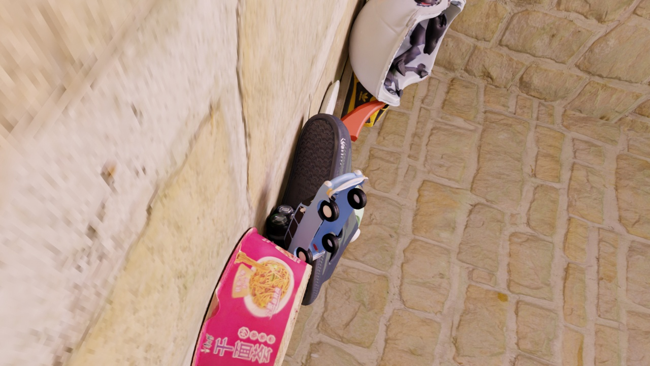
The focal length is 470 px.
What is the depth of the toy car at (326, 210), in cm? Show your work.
Edges: (350, 172), (309, 262)
Actual span parallel to the image plane ≈ 11.3 cm
Apparent span = √((350 - 309)² + (262 - 172)²) = 99 px
Depth = focal length · actual span / apparent span = 470 · 11.3 / 99 = 53.6 cm
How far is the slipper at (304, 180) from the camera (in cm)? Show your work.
Edges: (305, 123), (319, 293)
Actual span parallel to the image plane ≈ 24.1 cm
Apparent span = √((319 - 305)² + (293 - 123)²) = 171 px
Depth = focal length · actual span / apparent span = 470 · 24.1 / 171 = 66.2 cm
